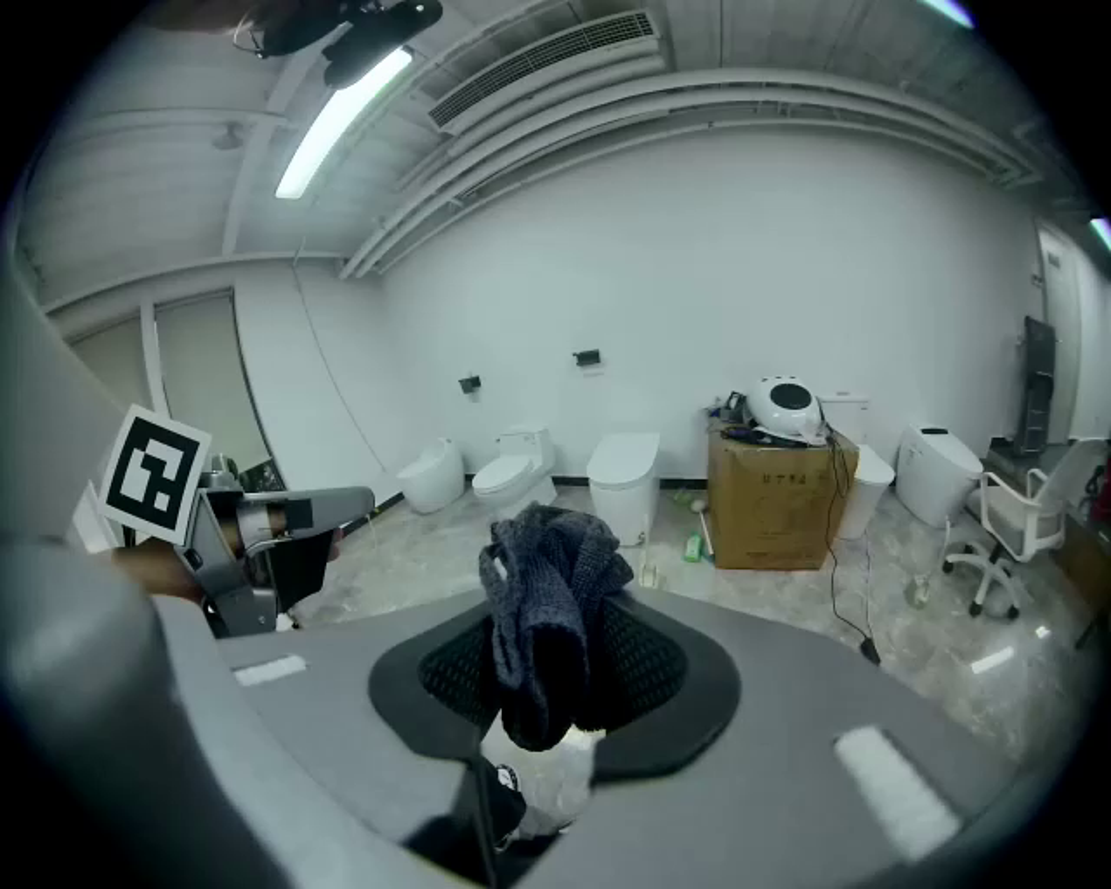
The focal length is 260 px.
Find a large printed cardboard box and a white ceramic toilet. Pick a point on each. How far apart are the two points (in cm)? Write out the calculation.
Large printed cardboard box: pixel (769, 495), depth ≈ 92.0 cm
White ceramic toilet: pixel (511, 483), depth ≈ 164.2 cm
Gap across the image ≈ 118.7 cm
Depth gap = 164.2 − 92.0 = 72.2 cm
Straight-line distance = √(gap across the image² + depth gap²) = √(118.7² + 72.2²) = 138.9 cm
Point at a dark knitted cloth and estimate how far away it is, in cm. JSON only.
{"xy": [561, 559], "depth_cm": 9.0}
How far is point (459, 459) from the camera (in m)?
2.541
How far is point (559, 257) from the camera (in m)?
1.652
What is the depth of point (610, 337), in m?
1.751
